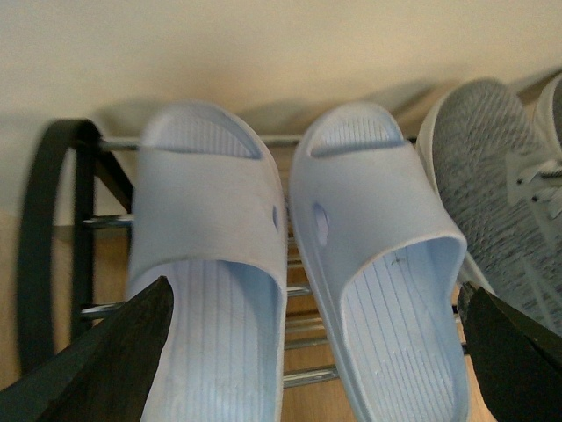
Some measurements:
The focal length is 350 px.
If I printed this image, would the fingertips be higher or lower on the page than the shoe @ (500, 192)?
lower
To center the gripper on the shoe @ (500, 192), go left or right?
right
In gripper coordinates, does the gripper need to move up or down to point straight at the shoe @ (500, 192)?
down
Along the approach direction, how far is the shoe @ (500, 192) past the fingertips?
0.127 meters
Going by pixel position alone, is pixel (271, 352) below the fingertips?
yes
